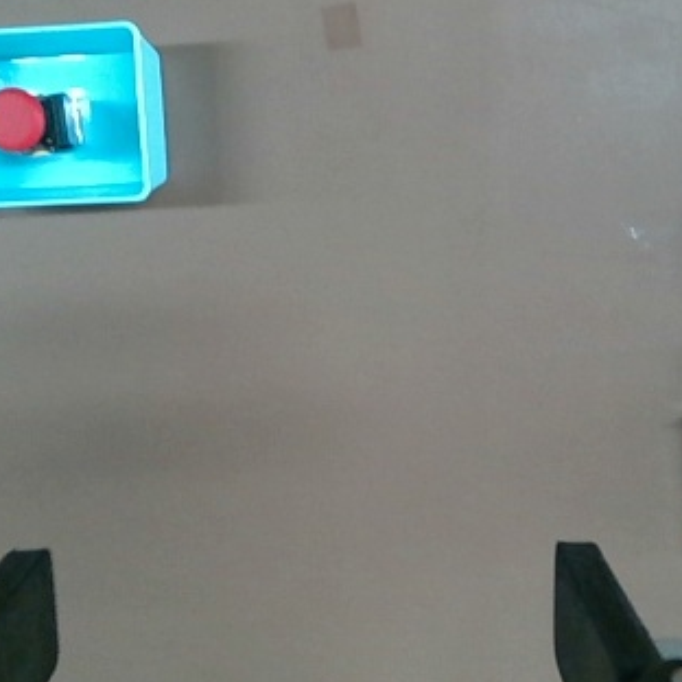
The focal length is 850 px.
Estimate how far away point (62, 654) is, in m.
0.63
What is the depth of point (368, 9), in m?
0.57
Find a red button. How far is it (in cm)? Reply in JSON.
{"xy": [14, 114], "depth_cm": 50.7}
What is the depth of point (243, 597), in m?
0.62
